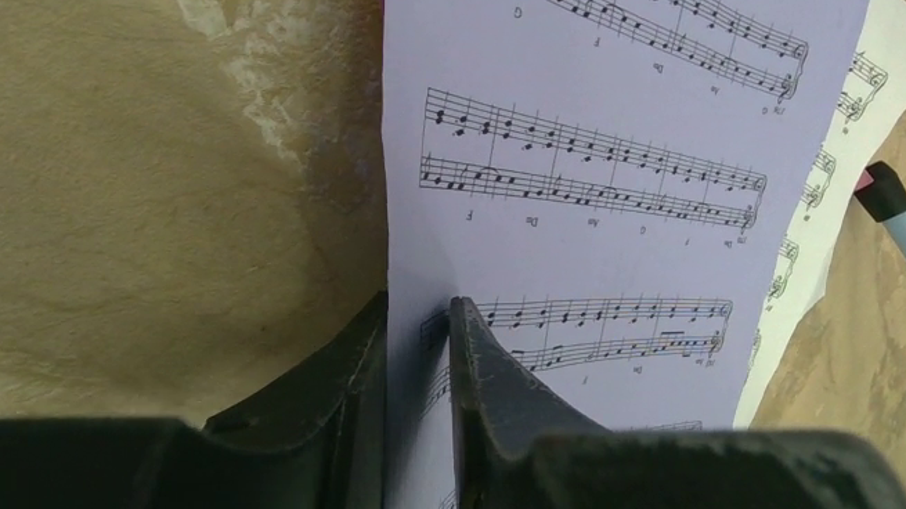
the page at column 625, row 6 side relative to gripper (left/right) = right
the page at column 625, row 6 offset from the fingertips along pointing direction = 78 millimetres
